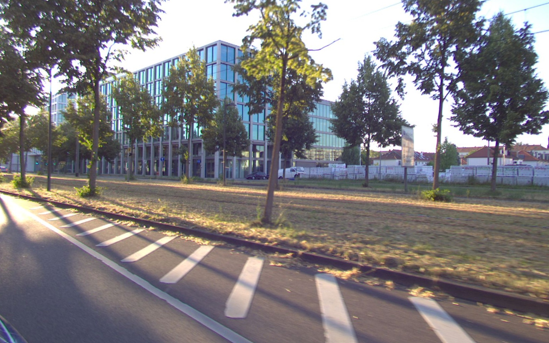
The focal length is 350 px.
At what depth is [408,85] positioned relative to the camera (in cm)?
1705

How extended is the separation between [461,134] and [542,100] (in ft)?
17.3

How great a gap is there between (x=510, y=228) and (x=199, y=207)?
8651 millimetres

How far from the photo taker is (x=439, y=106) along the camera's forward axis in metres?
15.8

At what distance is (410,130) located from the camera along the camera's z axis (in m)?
26.8

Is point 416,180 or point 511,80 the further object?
point 416,180

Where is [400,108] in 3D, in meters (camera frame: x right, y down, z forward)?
(10.34, -5.06, 28.45)

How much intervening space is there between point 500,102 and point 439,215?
60.4 feet

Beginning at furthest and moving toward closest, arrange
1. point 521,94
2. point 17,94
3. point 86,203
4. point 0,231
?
point 521,94 → point 17,94 → point 86,203 → point 0,231

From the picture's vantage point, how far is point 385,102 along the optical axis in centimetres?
2898

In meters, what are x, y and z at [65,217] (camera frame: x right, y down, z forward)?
(-5.90, 1.26, 10.26)

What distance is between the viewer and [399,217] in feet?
31.3

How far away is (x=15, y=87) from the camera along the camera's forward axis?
68.2 feet

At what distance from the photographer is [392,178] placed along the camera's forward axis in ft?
137

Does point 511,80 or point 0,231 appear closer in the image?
point 0,231

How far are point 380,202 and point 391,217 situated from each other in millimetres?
5296

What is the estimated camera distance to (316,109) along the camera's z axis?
23.8 metres

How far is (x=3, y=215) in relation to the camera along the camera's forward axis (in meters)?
10.9

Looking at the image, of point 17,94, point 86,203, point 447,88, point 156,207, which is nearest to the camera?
point 156,207

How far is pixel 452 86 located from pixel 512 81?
11.3 metres

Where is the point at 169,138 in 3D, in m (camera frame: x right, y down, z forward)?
(-22.03, -6.85, 74.96)

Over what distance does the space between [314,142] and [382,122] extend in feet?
31.4

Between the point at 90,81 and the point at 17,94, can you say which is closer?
the point at 90,81
